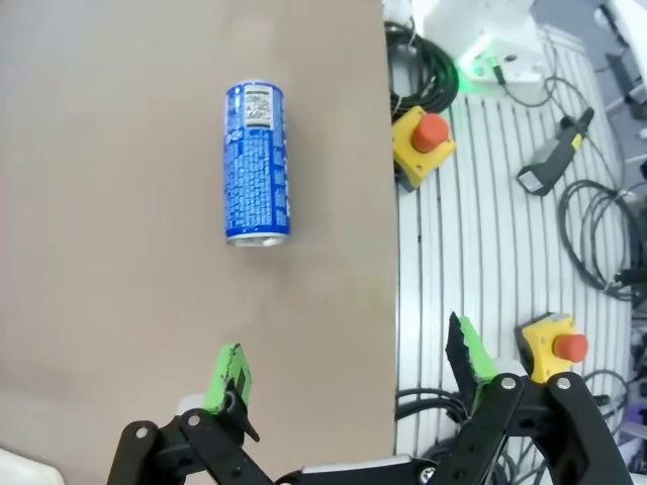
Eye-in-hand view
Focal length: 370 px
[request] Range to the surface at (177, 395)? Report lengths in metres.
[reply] Close to 0.285 m.
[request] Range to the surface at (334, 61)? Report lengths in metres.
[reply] Close to 0.347 m.
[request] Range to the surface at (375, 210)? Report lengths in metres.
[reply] Close to 0.327 m.
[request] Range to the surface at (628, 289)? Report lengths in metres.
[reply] Close to 0.489 m.
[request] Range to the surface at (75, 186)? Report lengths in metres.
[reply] Close to 0.299 m.
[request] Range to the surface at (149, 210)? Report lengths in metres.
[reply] Close to 0.305 m.
